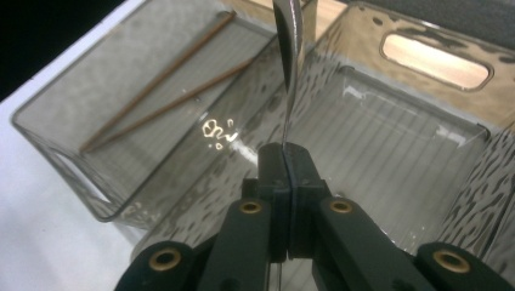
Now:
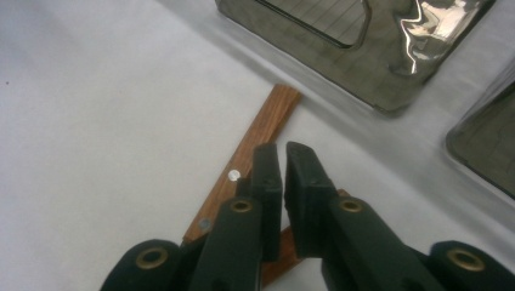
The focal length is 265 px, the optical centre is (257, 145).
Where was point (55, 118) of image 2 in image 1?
out of view
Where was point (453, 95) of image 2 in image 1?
out of view
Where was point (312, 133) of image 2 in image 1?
out of view
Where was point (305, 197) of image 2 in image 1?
on the gripper
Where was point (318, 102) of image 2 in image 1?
out of view
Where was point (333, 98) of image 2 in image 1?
out of view
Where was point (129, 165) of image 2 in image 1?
out of view
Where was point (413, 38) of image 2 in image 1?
out of view
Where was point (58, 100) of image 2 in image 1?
out of view
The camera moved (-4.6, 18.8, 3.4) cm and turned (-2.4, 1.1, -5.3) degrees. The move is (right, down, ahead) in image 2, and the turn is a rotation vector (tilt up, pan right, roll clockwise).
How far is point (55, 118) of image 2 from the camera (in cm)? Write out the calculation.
Same point in image 1: out of view, so can't triangulate
Depth by eye ~ 17.2 cm
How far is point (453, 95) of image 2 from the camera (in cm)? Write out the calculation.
Same point in image 1: out of view, so can't triangulate
Depth by eye ~ 14.8 cm
